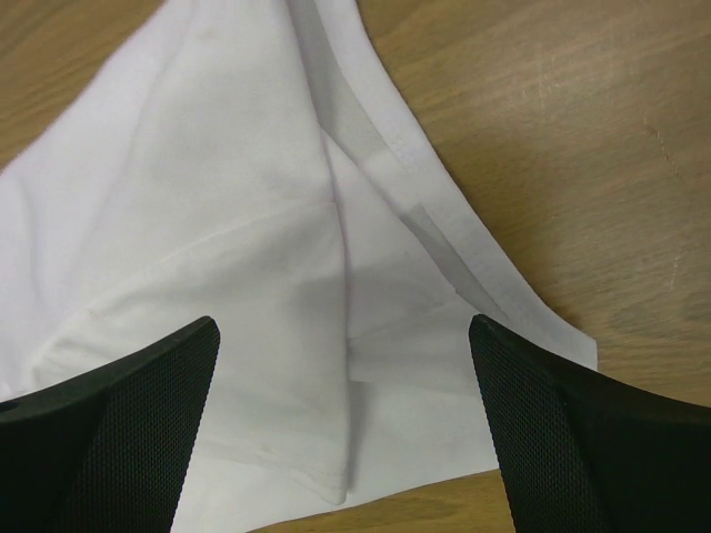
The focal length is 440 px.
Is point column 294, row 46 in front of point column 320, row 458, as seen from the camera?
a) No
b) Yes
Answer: b) Yes
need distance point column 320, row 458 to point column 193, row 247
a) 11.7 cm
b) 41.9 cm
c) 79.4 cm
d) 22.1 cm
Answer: a) 11.7 cm
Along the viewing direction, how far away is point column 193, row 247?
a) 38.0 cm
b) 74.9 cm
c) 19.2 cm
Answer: c) 19.2 cm
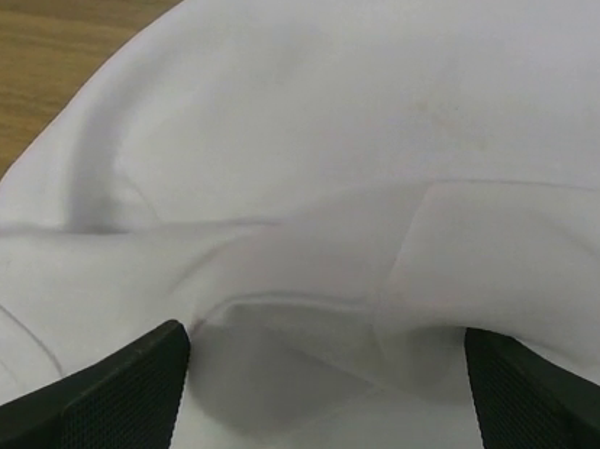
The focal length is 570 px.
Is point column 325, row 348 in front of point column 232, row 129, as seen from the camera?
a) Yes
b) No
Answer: a) Yes
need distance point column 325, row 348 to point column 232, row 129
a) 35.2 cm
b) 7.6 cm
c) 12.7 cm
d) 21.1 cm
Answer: b) 7.6 cm
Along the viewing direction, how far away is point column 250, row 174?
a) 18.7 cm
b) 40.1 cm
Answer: a) 18.7 cm
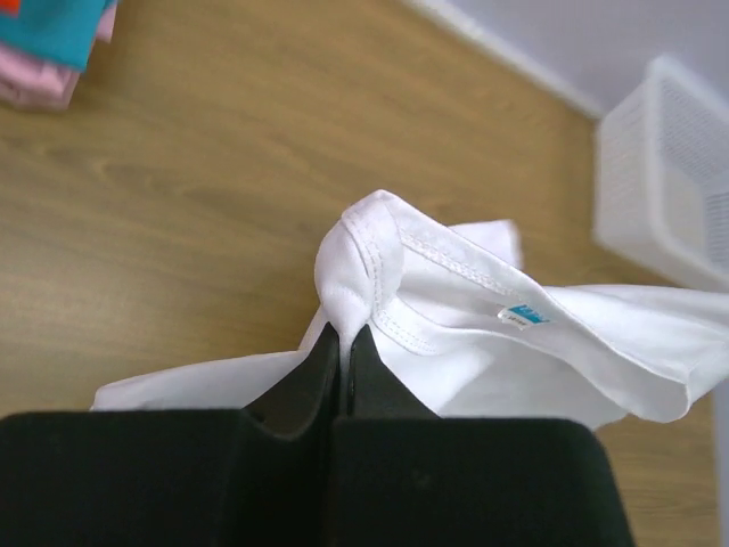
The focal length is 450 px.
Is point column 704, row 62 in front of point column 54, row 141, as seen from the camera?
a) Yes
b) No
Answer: b) No
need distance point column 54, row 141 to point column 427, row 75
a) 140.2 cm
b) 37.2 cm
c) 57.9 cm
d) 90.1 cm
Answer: b) 37.2 cm
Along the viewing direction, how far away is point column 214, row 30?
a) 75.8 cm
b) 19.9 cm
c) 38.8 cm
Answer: c) 38.8 cm
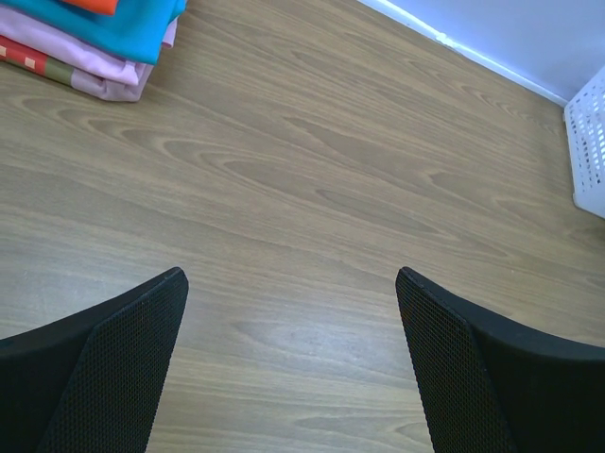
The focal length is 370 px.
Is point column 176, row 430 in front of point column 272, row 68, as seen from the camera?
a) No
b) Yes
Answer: b) Yes
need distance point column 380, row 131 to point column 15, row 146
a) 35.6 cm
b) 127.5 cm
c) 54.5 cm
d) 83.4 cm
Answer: a) 35.6 cm
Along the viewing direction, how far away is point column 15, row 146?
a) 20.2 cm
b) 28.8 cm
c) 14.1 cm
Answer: b) 28.8 cm
